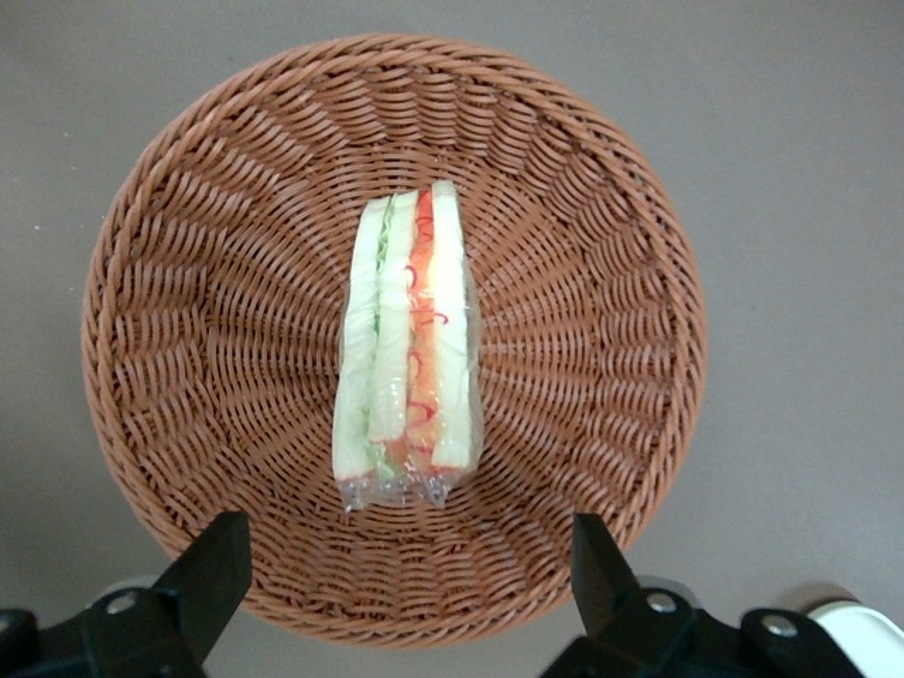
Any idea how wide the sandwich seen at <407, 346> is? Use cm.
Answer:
Close to 5.2 centimetres.
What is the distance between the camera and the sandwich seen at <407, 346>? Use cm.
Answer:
The sandwich seen at <407, 346> sits about 20.7 centimetres away.
